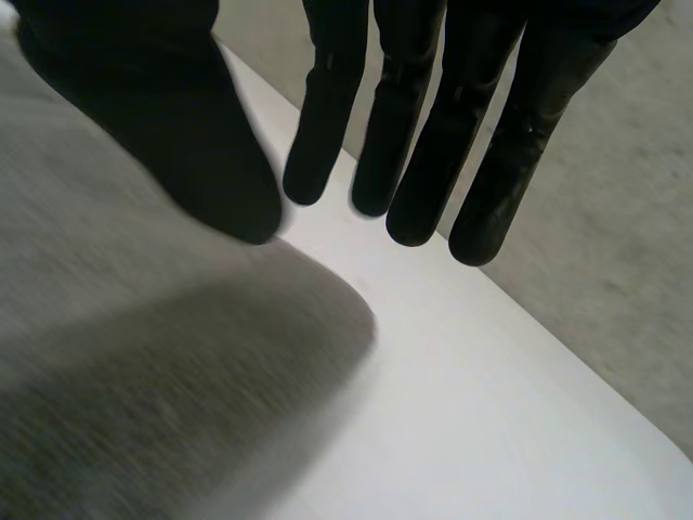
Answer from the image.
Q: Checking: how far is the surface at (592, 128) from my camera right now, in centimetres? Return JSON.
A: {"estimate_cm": 57.6}
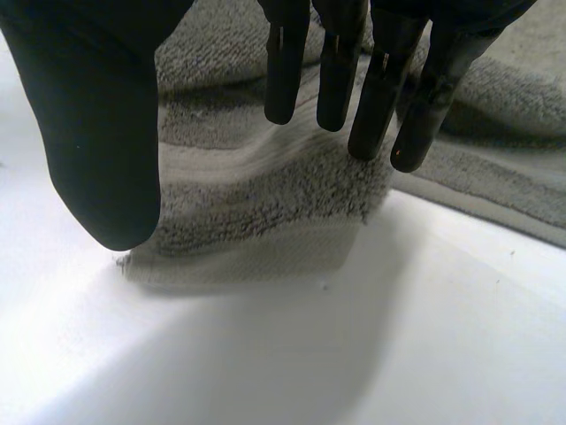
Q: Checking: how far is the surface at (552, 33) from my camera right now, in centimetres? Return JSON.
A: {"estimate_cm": 52.6}
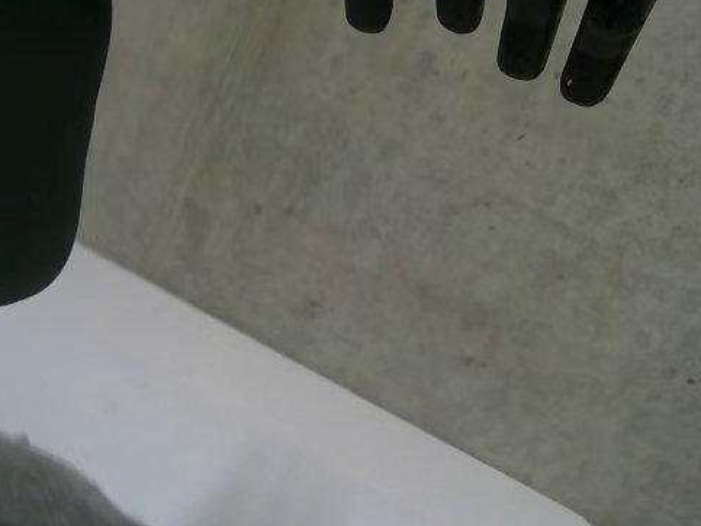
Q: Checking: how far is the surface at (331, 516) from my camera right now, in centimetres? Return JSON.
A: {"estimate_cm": 50.2}
